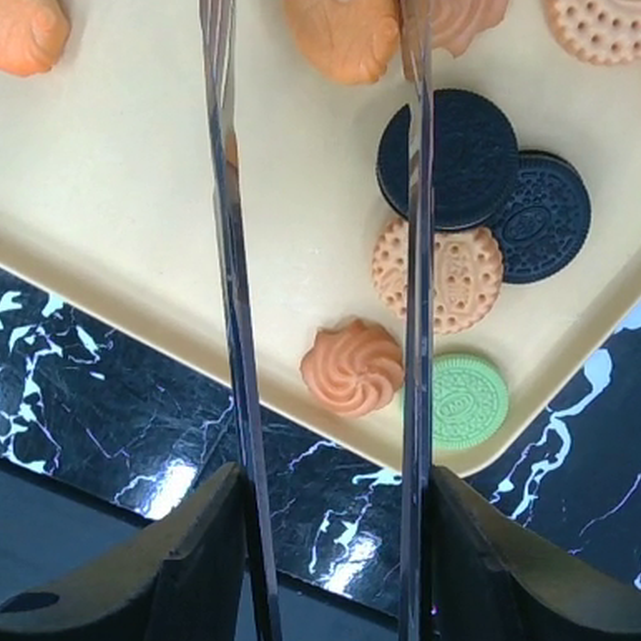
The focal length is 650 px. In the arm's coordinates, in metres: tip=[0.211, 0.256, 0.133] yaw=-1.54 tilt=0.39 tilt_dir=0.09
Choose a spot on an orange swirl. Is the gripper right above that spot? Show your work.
Orange swirl: at (352, 369)
Going straight down, the gripper lands at: (344, 300)
Offset right in the image: about 0.003 m
Offset up in the image: about -0.025 m
Image right, in the arm's axes = (cos(yaw), sin(yaw)) = (cos(-1.54), sin(-1.54)) = (0.031, -1.000)
Image up, in the arm's axes = (-sin(yaw), cos(yaw)) = (1.000, 0.031)
Move = offset right * image right + offset up * image up = 0.003 * (0.031, -1.000) + (-0.025) * (1.000, 0.031) = (-0.025, -0.004) m
Target = tip + move = (0.211, 0.256) + (-0.025, -0.004) = (0.186, 0.252) m
Distance to move = sqrt((-0.025)^2 + (-0.004)^2) = 0.025 m
Lined up (within 0.02 m)? 0.025 >= 0.02, so no
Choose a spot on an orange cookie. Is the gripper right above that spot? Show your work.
Orange cookie: at (606, 25)
Going straight down, the gripper lands at: (344, 300)
Offset right in the image: about 0.082 m
Offset up in the image: about 0.094 m
Image right, in the arm's axes = (cos(yaw), sin(yaw)) = (cos(-1.54), sin(-1.54)) = (0.031, -1.000)
Image up, in the arm's axes = (-sin(yaw), cos(yaw)) = (1.000, 0.031)
Move = offset right * image right + offset up * image up = 0.082 * (0.031, -1.000) + 0.094 * (1.000, 0.031) = (0.097, -0.079) m
Target = tip + move = (0.211, 0.256) + (0.097, -0.079) = (0.308, 0.177) m
Distance to move = sqrt(0.097^2 + (-0.079)^2) = 0.125 m
Lined up (within 0.02 m)? 0.125 >= 0.02, so no
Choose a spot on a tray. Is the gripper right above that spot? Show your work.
Tray: at (67, 175)
Going straight down, the gripper lands at: (344, 300)
Offset right in the image: about -0.100 m
Offset up in the image: about 0.048 m
Image right, in the arm's axes = (cos(yaw), sin(yaw)) = (cos(-1.54), sin(-1.54)) = (0.031, -1.000)
Image up, in the arm's axes = (-sin(yaw), cos(yaw)) = (1.000, 0.031)
Move = offset right * image right + offset up * image up = -0.100 * (0.031, -1.000) + 0.048 * (1.000, 0.031) = (0.045, 0.101) m
Target = tip + move = (0.211, 0.256) + (0.045, 0.101) = (0.256, 0.357) m
Distance to move = sqrt(0.045^2 + 0.101^2) = 0.111 m
Lined up (within 0.02 m)? 0.111 >= 0.02, so no
